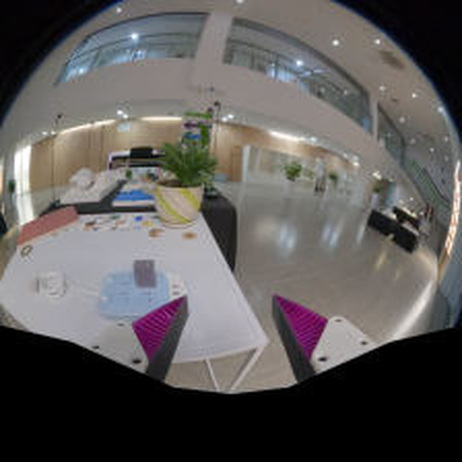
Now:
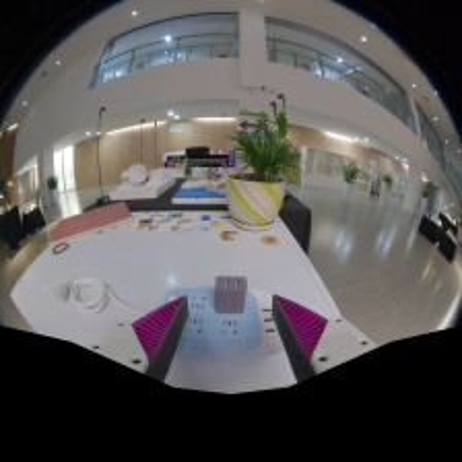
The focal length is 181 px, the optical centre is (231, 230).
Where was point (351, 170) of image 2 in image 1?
[294, 168]
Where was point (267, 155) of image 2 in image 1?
[186, 164]
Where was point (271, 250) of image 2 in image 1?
[189, 244]
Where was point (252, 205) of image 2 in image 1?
[174, 206]
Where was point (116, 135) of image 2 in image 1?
[68, 134]
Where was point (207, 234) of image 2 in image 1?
[138, 232]
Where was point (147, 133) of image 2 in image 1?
[95, 132]
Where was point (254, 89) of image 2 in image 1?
[203, 90]
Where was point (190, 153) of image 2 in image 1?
[134, 153]
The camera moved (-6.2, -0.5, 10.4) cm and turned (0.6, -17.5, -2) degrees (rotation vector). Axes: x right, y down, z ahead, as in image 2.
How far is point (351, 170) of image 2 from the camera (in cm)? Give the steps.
Same point in image 1: (294, 168)
Lens distortion: too large to triangulate
Depth ≈ 387.9 cm
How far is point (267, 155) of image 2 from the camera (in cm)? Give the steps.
Same point in image 1: (186, 164)
Lens distortion: too large to triangulate
Depth ≈ 43.1 cm
